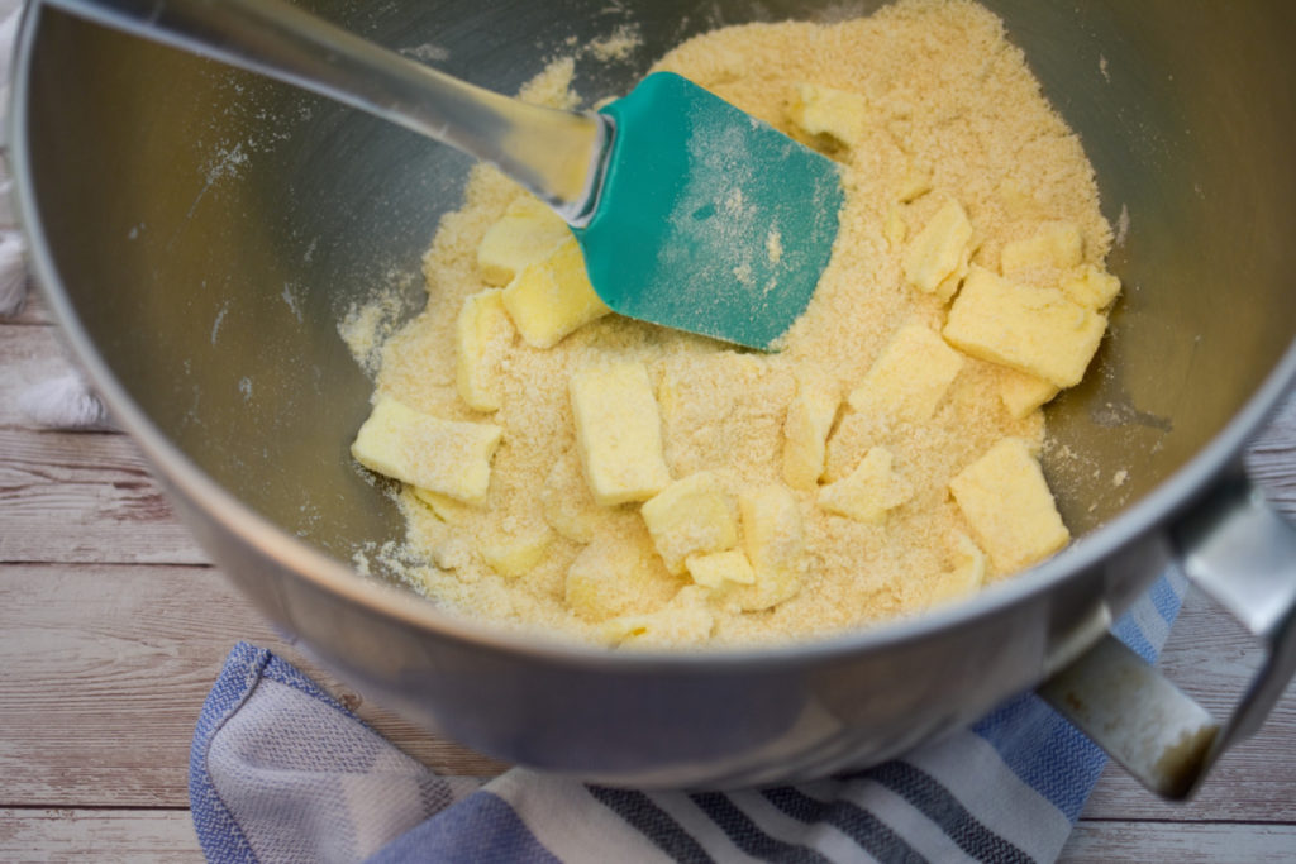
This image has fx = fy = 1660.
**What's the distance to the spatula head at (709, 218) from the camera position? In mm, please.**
326 mm

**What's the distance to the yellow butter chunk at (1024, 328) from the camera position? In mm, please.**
313 mm

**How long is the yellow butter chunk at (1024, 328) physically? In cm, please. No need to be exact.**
3 cm

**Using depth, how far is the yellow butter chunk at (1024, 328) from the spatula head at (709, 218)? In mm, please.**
64 mm

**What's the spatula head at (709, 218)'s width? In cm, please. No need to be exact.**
5 cm

